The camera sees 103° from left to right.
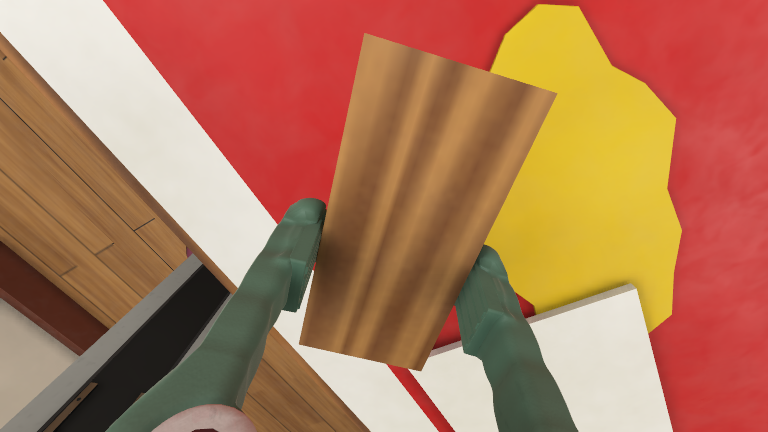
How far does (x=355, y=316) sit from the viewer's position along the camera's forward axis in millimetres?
135

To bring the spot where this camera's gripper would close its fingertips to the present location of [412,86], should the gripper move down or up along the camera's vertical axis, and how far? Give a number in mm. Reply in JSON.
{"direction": "up", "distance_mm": 55}

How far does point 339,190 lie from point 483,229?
0.055 metres

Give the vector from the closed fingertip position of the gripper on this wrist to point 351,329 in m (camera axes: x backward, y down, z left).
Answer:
(-0.003, 0.035, 0.018)

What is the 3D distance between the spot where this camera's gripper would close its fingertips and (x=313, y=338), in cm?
5.5

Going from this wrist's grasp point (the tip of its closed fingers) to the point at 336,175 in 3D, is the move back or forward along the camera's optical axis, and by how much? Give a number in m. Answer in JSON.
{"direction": "back", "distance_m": 0.028}

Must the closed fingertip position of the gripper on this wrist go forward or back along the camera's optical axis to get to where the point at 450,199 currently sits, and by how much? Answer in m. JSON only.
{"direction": "back", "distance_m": 0.026}

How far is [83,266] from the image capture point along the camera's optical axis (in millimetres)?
1313

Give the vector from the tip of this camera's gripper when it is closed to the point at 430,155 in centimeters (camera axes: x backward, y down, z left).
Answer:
(3.3, -3.6, -1.2)

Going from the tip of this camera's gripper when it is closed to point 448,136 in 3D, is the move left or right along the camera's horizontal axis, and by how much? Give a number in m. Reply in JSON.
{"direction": "right", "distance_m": 0.017}

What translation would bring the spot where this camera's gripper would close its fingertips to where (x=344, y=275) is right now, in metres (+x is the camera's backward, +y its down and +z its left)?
(0.010, 0.008, 0.020)

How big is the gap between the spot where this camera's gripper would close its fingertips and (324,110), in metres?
0.162

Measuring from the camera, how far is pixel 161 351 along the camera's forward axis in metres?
0.579

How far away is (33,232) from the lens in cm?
124.6

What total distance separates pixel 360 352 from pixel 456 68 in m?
0.125

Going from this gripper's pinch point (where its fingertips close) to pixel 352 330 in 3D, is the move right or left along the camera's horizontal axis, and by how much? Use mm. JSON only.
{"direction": "left", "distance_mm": 18}

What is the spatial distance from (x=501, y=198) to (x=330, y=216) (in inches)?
2.43

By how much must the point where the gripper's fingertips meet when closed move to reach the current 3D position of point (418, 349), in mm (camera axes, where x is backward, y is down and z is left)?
(-7, 46, -12)

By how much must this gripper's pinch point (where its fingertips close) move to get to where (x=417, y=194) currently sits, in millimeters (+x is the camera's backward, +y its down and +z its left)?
(26, -24, -8)

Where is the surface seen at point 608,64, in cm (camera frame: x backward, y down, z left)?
(-22.4, -11.0, -16.3)
